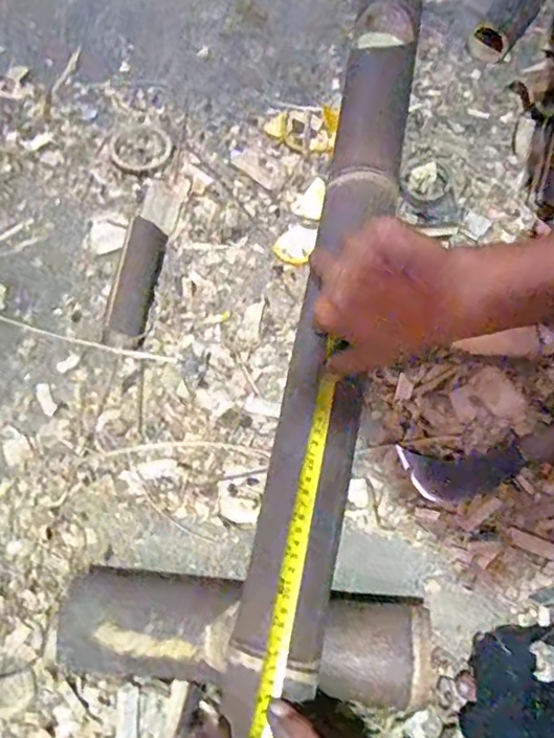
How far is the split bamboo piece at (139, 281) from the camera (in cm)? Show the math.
Edges: (149, 221), (118, 341)
Physical size: about 13.5 cm
Size in pixels = sqrt((149 - 118)^2 + (341 - 221)^2) = 124 px
Focal length: about 590 px
Distance = focal length * physical size / size in pixels = 590 * 13.5 / 124 = 64.2 cm
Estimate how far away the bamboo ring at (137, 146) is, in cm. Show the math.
Edges: (108, 148), (173, 148)
Physical size: about 8.0 cm
Size in pixels = 173 - 108 = 65 px
Distance = focal length * physical size / size in pixels = 590 * 8.0 / 65 = 72.6 cm
